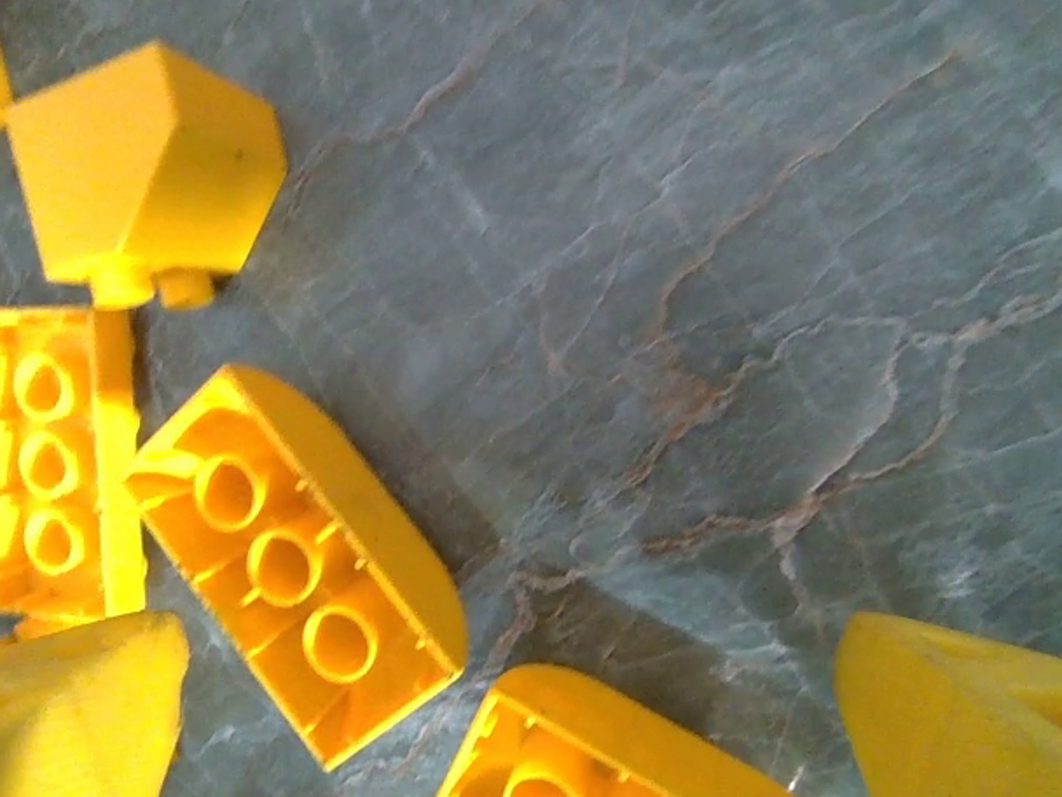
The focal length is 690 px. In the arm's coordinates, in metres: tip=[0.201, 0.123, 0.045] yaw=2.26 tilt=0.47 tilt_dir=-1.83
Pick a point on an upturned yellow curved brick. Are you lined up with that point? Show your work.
Upturned yellow curved brick: pixel (608, 754)
Going straight down, the gripper lands at: (564, 567)
Offset right in the image ≈ 0.011 m
Offset up in the image ≈ -0.022 m
Image right, in the arm's axes = (cos(yaw), sin(yaw)) = (cos(2.26), sin(2.26)) = (-0.636, 0.772)
Image up, in the arm's axes = (-sin(yaw), cos(yaw)) = (-0.772, -0.636)
Move = offset right × image right + offset up × image up = 0.011 × (-0.636, 0.772) + (-0.022) × (-0.772, -0.636) = (0.010, 0.022) m
Target = tip + move = (0.201, 0.123) + (0.010, 0.022) = (0.211, 0.145) m
Distance to move = √(0.010² + 0.022²) = 0.024 m
Lined up (within 0.02 m)? 0.024 ≥ 0.02, so no
